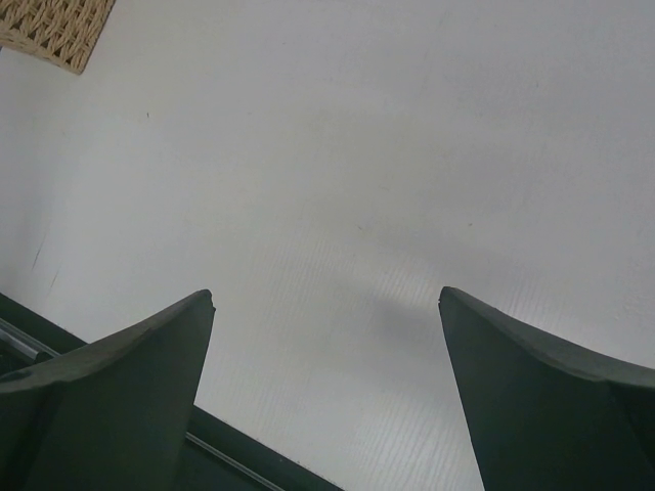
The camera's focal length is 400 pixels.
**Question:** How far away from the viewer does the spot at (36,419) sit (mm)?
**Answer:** Its depth is about 61 mm.

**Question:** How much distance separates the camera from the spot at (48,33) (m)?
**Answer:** Somewhere near 0.460 m.

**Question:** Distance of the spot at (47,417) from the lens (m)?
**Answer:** I'd say 0.063 m.

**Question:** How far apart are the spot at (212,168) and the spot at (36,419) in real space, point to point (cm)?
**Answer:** Straight line: 39.8 cm.

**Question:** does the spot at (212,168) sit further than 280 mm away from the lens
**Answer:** yes

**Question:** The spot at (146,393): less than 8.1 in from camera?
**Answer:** yes

